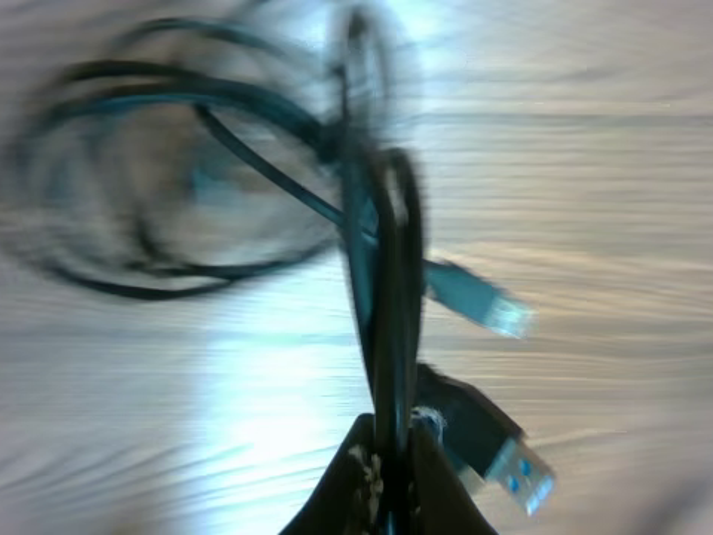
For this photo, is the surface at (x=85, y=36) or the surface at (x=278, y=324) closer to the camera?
the surface at (x=85, y=36)
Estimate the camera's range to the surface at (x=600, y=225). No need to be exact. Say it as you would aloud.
three hundred twenty-nine millimetres
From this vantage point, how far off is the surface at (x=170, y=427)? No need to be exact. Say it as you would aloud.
three hundred thirty-two millimetres
